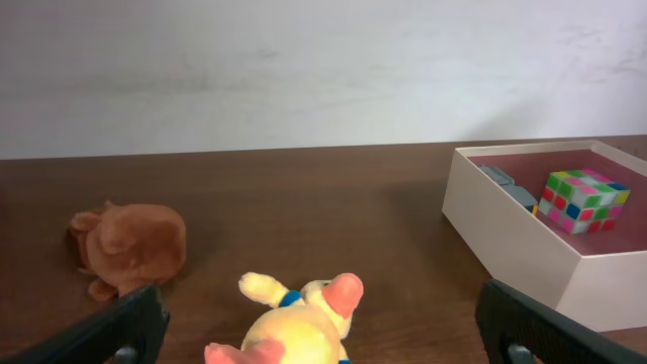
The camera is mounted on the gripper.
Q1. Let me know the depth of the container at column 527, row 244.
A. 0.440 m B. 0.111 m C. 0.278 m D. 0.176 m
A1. C.

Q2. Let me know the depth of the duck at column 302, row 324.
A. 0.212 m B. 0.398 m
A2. A.

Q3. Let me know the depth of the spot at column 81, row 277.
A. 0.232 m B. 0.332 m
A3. B.

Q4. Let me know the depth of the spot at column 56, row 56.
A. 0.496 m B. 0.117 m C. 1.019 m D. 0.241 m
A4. A.

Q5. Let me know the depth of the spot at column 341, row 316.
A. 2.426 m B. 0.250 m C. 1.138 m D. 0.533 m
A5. B.

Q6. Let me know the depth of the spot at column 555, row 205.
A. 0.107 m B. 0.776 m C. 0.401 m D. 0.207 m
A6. C.

